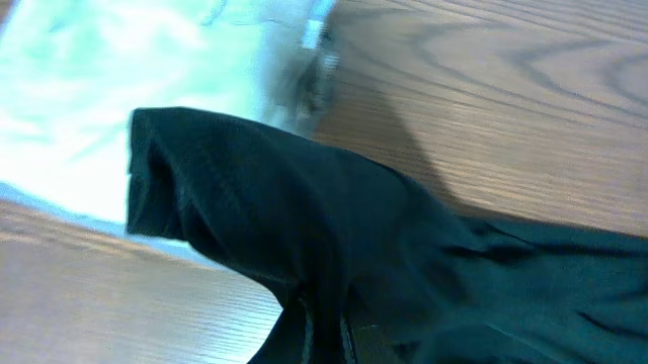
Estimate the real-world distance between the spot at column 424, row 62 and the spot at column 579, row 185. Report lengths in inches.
My estimate is 7.6 inches.
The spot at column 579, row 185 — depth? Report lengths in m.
It's about 0.315 metres away.
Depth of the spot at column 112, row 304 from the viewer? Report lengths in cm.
Roughly 28.6 centimetres.
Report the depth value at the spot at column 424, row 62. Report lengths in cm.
Estimated at 33.2 centimetres.
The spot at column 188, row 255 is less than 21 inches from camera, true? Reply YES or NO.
YES
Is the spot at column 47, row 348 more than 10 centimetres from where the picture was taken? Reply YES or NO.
YES
